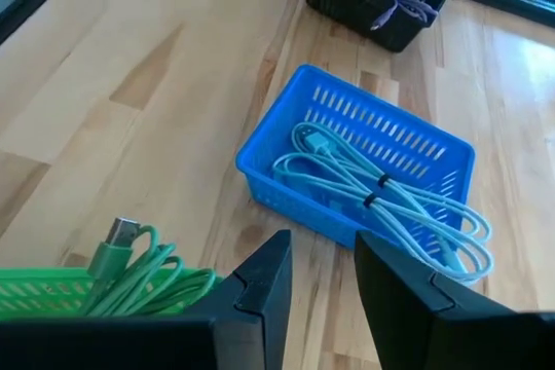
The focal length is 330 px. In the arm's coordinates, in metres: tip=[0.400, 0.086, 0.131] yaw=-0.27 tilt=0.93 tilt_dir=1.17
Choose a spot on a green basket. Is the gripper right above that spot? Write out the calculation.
Green basket: at (5, 294)
Going straight down, the gripper lands at: (275, 320)
Offset right in the image ~ -0.148 m
Offset up in the image ~ 0.001 m
Image right, in the arm's axes = (cos(yaw), sin(yaw)) = (cos(-0.27), sin(-0.27)) = (0.964, -0.267)
Image up, in the arm's axes = (-sin(yaw), cos(yaw)) = (0.267, 0.964)
Move = offset right * image right + offset up * image up = -0.148 * (0.964, -0.267) + 0.001 * (0.267, 0.964) = (-0.142, 0.040) m
Goal = tip + move = (0.400, 0.086) + (-0.142, 0.040) = (0.258, 0.126) m
Length of the move = sqrt((-0.142)**2 + 0.040**2) = 0.148 m
Lined up (within 0.02 m)? 0.148 >= 0.02, so no
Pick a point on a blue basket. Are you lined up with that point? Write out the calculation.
Blue basket: at (414, 150)
Going straight down, the gripper lands at: (275, 320)
Offset right in the image ~ 0.109 m
Offset up in the image ~ 0.133 m
Image right, in the arm's axes = (cos(yaw), sin(yaw)) = (cos(-0.27), sin(-0.27)) = (0.964, -0.267)
Image up, in the arm's axes = (-sin(yaw), cos(yaw)) = (0.267, 0.964)
Move = offset right * image right + offset up * image up = 0.109 * (0.964, -0.267) + 0.133 * (0.267, 0.964) = (0.141, 0.099) m
Goal = tip + move = (0.400, 0.086) + (0.141, 0.099) = (0.541, 0.185) m
Length of the move = sqrt(0.141**2 + 0.099**2) = 0.172 m
Lined up (within 0.02 m)? 0.172 >= 0.02, so no
